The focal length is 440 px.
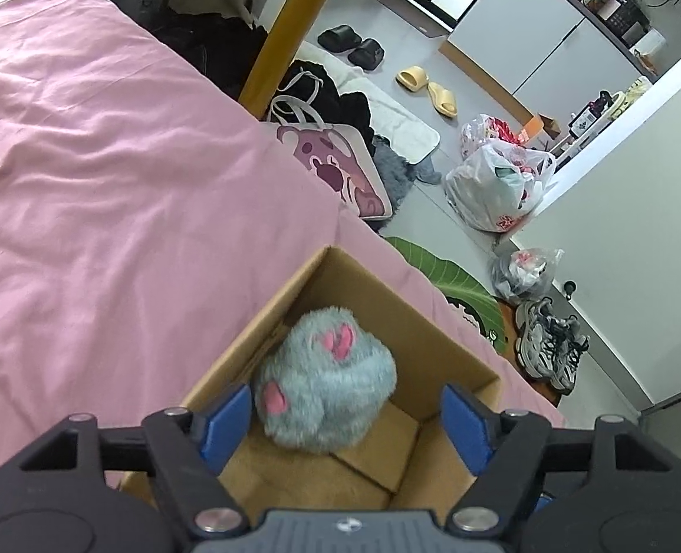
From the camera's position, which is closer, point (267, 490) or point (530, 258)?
point (267, 490)

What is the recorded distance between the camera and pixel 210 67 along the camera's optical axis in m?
0.987

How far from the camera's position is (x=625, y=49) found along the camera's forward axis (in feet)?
5.467

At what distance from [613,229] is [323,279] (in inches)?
46.90

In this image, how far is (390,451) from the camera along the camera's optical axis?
1.035 ft

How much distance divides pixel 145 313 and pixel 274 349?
3.87 inches

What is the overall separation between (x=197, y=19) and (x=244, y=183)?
96.5 centimetres

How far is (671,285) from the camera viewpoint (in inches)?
43.23

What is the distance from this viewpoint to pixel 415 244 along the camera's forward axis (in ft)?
3.935

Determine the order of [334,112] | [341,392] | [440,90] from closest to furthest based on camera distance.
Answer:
[341,392] → [334,112] → [440,90]

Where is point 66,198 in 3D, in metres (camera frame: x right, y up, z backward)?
(-0.221, 0.064, -0.302)

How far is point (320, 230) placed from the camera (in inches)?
15.69

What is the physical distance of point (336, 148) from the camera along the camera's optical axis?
3.551 ft

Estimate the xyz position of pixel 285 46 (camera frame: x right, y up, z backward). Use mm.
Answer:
(-120, 492, -846)

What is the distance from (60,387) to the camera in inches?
9.06

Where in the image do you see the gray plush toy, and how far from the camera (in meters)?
(326, 380), 0.251 meters

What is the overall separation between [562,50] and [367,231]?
2142 millimetres

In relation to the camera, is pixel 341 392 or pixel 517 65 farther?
pixel 517 65
